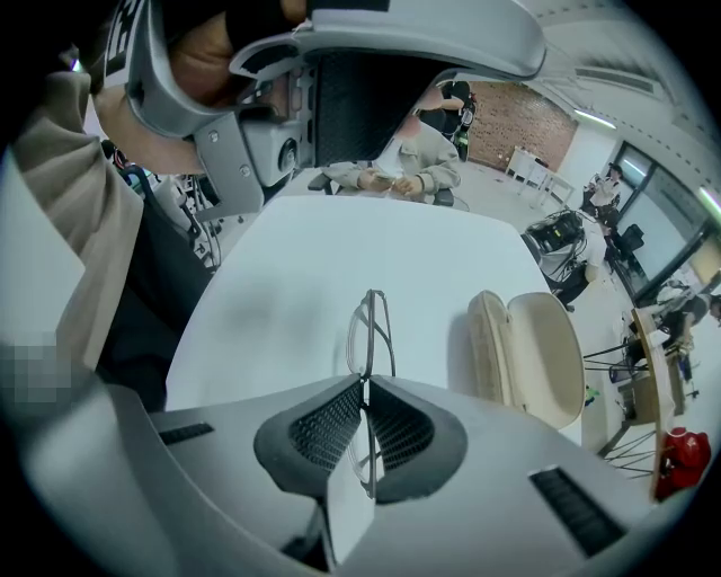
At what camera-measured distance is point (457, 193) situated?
2.022 metres

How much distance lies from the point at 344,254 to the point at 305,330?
129mm

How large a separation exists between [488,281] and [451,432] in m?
0.261

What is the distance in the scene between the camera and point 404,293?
22.0cm

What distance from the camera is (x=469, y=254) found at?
10.51 inches

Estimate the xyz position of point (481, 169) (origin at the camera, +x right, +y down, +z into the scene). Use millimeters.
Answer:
(2641, -2805, 2894)

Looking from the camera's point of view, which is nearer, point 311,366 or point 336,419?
point 336,419

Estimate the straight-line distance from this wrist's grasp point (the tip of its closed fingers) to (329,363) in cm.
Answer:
7.5

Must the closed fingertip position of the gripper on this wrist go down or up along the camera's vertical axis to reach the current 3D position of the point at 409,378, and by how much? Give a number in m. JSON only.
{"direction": "down", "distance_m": 0.036}

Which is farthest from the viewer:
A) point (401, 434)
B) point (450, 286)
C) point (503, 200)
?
point (503, 200)

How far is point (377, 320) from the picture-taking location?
0.199m

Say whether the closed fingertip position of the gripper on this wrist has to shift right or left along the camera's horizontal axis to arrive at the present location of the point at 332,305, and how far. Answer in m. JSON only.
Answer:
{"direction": "left", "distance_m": 0.033}

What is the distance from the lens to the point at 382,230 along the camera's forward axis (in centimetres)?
29.1

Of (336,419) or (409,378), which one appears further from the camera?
(409,378)

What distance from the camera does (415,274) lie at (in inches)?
9.38

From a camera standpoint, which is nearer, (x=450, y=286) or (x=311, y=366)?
(x=311, y=366)

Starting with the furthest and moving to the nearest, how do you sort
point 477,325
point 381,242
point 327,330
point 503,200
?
1. point 503,200
2. point 381,242
3. point 327,330
4. point 477,325

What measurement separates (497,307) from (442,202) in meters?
0.605

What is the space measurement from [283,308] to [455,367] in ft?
0.719

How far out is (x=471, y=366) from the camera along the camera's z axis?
0.169 metres

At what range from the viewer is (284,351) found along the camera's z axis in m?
0.176

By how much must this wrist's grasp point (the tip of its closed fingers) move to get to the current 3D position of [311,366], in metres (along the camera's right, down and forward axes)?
(-0.050, 0.025, 0.062)

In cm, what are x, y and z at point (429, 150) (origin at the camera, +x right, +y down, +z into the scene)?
(29.9, -66.0, 62.0)

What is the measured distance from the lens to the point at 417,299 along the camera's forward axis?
8.51 inches

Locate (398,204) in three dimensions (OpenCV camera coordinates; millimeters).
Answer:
(73, -195, 344)

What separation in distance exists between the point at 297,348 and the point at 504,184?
173.53 inches

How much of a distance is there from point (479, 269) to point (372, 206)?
0.792 ft
